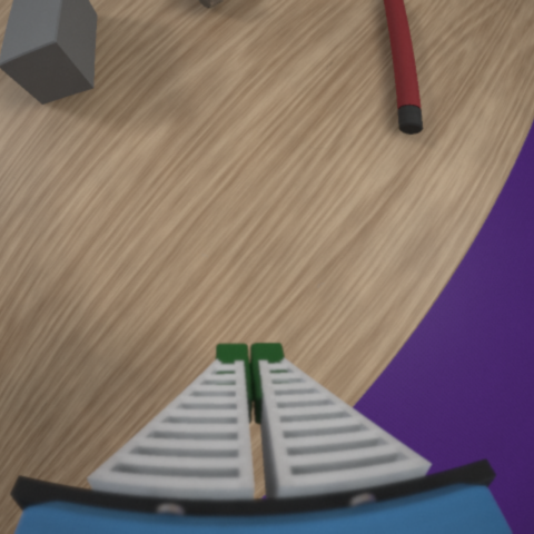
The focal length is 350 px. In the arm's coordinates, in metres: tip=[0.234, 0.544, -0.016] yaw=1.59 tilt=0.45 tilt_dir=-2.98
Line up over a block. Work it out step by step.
Block: pixel (50, 47)
Going straight down, the gripper lands at: (250, 329)
Offset right in the picture: about -0.102 m
Offset up in the picture: about 0.149 m
Picture right, in the arm's axes = (cos(yaw), sin(yaw)) = (cos(1.59), sin(1.59)) = (-0.019, 1.000)
Picture up, in the arm's axes = (-sin(yaw), cos(yaw)) = (-1.000, -0.019)
Move = offset right * picture right + offset up * picture up = -0.102 * (-0.019, 1.000) + 0.149 * (-1.000, -0.019) = (-0.147, -0.105) m
Target = tip + move = (0.234, 0.544) + (-0.147, -0.105) = (0.087, 0.439) m
Distance to move = sqrt((-0.147)^2 + (-0.105)^2) = 0.181 m
Lined up before the move (within 0.02 m)? 0.181 >= 0.02, so no
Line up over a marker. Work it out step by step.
Marker: pixel (404, 68)
Going straight down, the gripper lands at: (250, 329)
Offset right in the picture: about 0.096 m
Offset up in the picture: about 0.151 m
Picture right, in the arm's axes = (cos(yaw), sin(yaw)) = (cos(1.59), sin(1.59)) = (-0.019, 1.000)
Picture up, in the arm's axes = (-sin(yaw), cos(yaw)) = (-1.000, -0.019)
Move = offset right * picture right + offset up * picture up = 0.096 * (-0.019, 1.000) + 0.151 * (-1.000, -0.019) = (-0.153, 0.093) m
Target = tip + move = (0.234, 0.544) + (-0.153, 0.093) = (0.081, 0.637) m
Distance to move = sqrt((-0.153)^2 + 0.093^2) = 0.179 m
Lined up before the move (within 0.02 m)? 0.179 >= 0.02, so no
